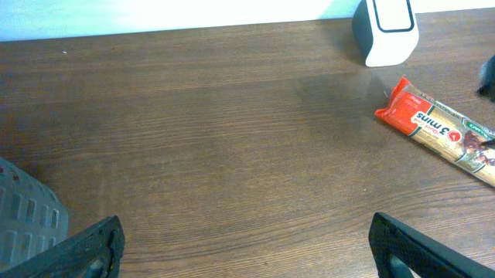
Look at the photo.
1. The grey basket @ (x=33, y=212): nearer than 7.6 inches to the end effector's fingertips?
nope
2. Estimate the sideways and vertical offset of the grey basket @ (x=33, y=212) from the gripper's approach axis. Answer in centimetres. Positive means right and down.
-22.3, 11.0
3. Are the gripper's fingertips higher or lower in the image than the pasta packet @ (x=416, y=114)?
lower
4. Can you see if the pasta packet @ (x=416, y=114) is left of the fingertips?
nope
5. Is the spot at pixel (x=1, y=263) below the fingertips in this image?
yep
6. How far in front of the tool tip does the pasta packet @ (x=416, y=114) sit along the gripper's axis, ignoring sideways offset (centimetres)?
31.6
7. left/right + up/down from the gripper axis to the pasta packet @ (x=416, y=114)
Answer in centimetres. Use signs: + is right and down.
27.6, 7.1
